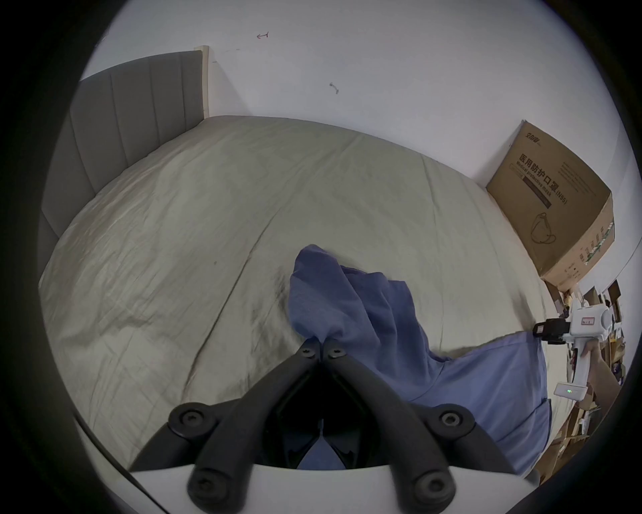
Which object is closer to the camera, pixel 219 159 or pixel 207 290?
pixel 207 290

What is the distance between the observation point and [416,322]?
18.3 centimetres

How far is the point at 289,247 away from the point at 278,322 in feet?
0.329

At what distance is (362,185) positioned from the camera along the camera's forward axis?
381mm

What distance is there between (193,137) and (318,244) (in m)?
0.605

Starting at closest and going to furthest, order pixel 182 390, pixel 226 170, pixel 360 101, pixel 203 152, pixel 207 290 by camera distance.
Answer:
pixel 182 390 → pixel 207 290 → pixel 226 170 → pixel 203 152 → pixel 360 101

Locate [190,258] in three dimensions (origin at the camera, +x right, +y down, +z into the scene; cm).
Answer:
(-16.9, 0.1, 20.7)

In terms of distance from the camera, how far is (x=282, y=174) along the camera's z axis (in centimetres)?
35.3

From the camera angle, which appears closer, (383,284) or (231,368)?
(231,368)

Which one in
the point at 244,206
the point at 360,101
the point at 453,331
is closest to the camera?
the point at 453,331

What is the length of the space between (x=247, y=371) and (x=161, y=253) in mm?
195

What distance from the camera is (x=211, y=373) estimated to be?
0.139 m

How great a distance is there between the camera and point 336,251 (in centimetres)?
25.6

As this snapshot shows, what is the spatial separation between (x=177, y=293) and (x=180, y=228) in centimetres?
10.9

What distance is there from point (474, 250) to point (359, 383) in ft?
1.410

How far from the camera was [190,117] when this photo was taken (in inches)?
20.38

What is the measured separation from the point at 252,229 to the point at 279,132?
459 mm

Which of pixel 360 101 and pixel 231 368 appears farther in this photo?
pixel 360 101

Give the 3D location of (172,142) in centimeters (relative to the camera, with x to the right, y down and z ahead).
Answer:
(-50.5, -39.2, 43.3)

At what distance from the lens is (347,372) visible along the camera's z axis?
7.3 cm

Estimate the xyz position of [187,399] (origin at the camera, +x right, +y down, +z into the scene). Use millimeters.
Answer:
(-127, 135, 117)

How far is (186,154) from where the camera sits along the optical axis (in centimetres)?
37.2

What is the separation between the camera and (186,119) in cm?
50.1
